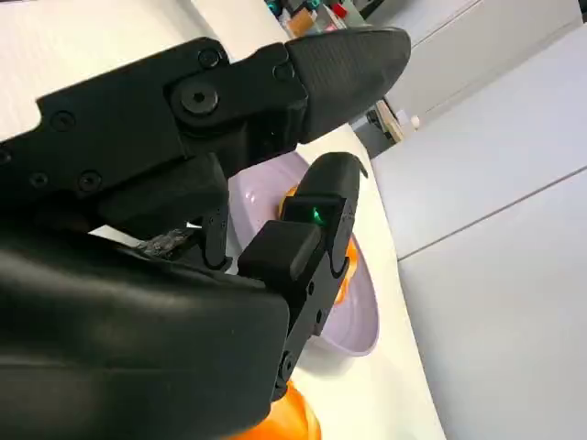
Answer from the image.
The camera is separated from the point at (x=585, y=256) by 43.6 centimeters.
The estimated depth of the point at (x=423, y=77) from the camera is 191.4 centimeters.
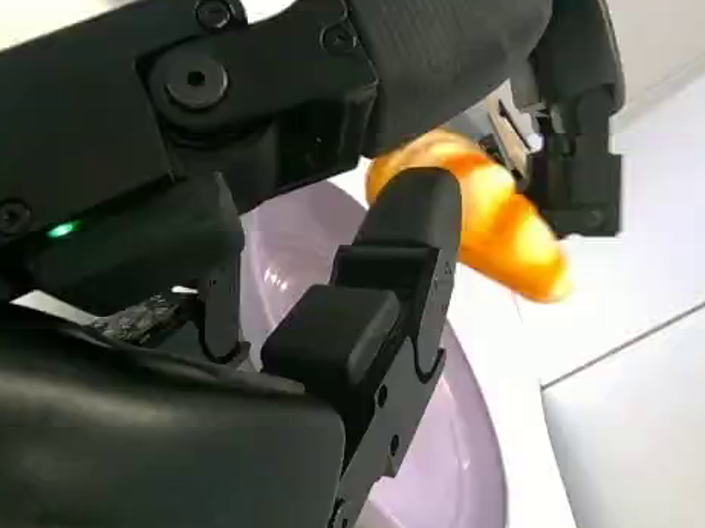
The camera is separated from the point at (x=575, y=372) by 57.4 centimeters.
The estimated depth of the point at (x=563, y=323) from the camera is 62.5 centimeters.
